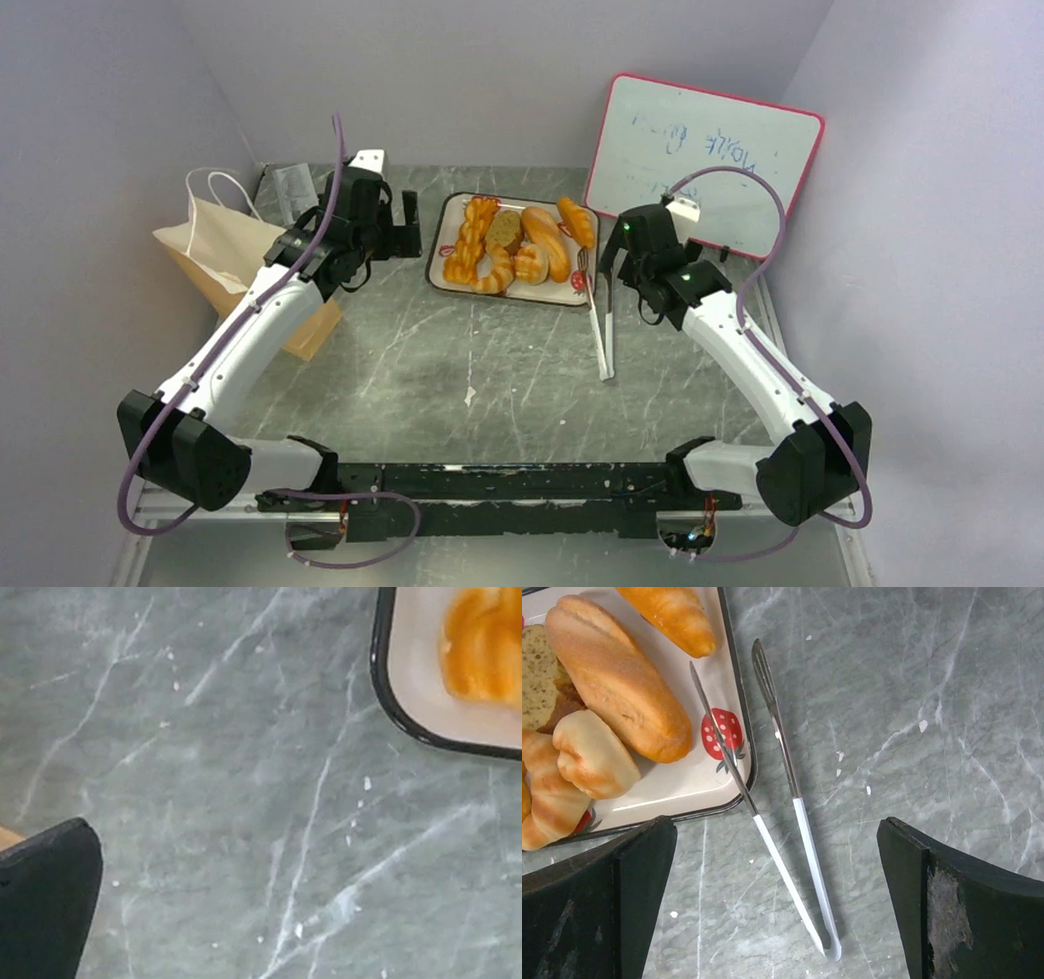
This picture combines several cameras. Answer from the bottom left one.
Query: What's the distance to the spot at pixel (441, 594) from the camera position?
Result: 36.8cm
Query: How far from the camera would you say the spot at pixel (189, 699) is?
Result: 38.2cm
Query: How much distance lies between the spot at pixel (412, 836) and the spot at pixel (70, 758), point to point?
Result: 18.0cm
